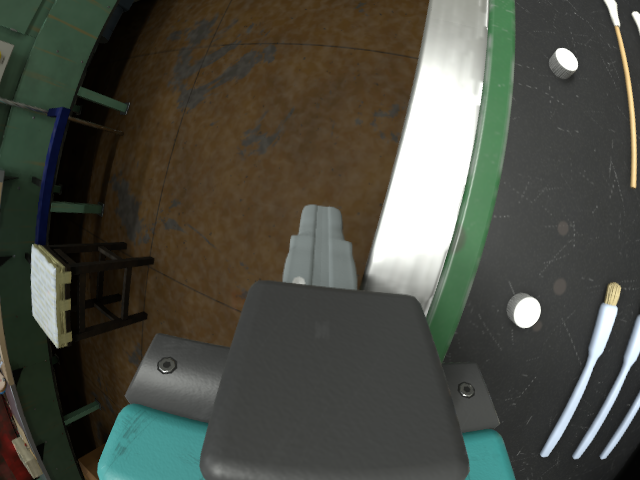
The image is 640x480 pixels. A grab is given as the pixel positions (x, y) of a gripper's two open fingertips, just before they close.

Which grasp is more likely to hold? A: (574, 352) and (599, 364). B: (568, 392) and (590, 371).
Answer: A

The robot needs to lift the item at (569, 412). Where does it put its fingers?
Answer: [[568, 376], [593, 378]]

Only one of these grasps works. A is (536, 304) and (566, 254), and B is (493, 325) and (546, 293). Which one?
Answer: B

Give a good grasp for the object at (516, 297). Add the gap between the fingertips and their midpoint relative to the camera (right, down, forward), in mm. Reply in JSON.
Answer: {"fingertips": [[504, 333], [536, 281]], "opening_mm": 44, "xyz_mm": [144, 49, 173]}

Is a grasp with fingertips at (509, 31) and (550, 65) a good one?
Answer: No

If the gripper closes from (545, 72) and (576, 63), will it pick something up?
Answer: Yes

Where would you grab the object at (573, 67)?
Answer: [[541, 48], [579, 85]]

